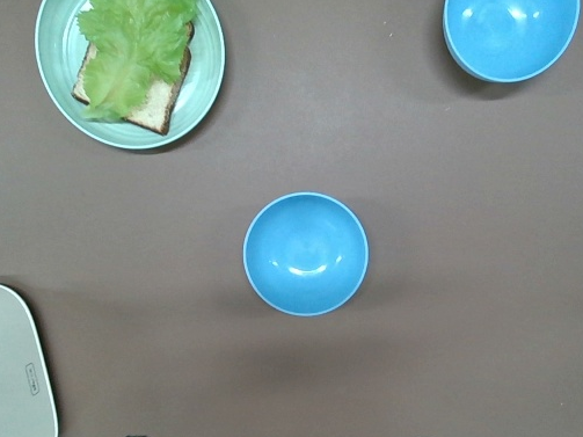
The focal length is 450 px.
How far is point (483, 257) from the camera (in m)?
0.539
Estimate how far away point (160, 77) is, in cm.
48.2
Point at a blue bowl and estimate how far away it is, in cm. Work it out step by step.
Position in the image: (306, 253)
Edge pixels: (243, 254), (367, 254)
Span in pixels = 367 - 243 = 124 px
Physical span ≈ 13.5 cm
Distance = focal length · physical span / span in pixels = 450 · 13.5 / 124 = 49.0 cm
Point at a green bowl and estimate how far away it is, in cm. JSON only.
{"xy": [59, 41], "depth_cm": 48.4}
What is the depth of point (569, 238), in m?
0.535
